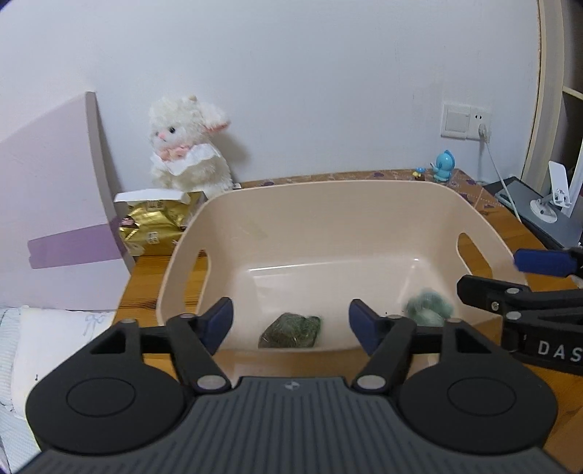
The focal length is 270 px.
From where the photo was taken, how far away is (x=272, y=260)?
0.363 meters

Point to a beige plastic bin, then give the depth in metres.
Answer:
(328, 204), 0.323 metres

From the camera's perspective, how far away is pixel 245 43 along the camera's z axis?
1.367ft

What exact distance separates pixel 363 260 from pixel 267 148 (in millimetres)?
331

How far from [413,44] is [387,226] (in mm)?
433

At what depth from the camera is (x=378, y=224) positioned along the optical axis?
33.9 centimetres

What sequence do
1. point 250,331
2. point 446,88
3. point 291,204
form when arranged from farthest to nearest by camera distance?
point 446,88 → point 291,204 → point 250,331

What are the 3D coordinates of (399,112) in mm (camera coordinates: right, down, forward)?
(239, -280, 530)

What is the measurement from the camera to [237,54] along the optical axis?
42.9 centimetres

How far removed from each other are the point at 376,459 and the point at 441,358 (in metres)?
0.042

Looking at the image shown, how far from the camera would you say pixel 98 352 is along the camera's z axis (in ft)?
0.218

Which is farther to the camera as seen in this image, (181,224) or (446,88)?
(446,88)

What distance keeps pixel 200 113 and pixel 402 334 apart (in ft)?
1.524

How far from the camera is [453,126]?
55.2 centimetres

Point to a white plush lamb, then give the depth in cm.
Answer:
(189, 153), 42.1 cm

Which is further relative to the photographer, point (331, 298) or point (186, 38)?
point (186, 38)

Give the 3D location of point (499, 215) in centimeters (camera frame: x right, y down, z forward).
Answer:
(42.5, -4.5, 44.2)

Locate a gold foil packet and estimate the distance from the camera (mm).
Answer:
(156, 225), 389 mm

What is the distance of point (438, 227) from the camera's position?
0.312 metres

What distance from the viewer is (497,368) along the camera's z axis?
5.3 centimetres
